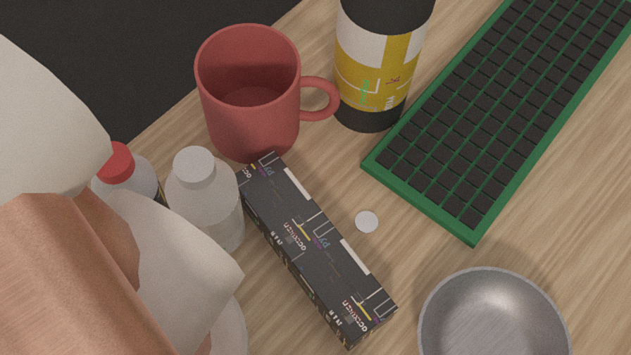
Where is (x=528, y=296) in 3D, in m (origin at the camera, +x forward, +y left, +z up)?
(0.513, -0.180, -0.101)

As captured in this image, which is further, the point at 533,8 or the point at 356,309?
the point at 533,8

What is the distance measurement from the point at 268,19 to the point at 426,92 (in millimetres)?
961

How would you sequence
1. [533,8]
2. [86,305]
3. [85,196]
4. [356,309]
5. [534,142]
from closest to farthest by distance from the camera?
[86,305] → [85,196] → [356,309] → [534,142] → [533,8]

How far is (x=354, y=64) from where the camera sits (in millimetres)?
514

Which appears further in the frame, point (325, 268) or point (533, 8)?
point (533, 8)

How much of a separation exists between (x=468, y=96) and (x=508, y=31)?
10.2 cm

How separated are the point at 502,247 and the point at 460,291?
6.7 centimetres

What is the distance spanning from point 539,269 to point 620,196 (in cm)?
11.6

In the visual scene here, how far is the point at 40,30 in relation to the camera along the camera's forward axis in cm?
145.4

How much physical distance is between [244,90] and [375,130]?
0.14 m

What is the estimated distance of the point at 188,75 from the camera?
1412 mm

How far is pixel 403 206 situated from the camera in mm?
569

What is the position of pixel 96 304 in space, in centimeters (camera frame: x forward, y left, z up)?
(26.1, 9.4, -5.5)

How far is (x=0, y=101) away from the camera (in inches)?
9.94

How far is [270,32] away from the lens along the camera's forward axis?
0.54m

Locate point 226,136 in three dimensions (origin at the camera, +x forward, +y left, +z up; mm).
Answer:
(545, 80, 36)

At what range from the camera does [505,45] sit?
636 mm

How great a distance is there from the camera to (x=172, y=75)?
1411mm

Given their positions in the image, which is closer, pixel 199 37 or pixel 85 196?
pixel 85 196

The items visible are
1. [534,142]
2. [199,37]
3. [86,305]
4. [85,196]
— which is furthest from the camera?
[199,37]

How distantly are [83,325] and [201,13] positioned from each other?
1.34 meters

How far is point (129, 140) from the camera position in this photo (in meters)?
1.33
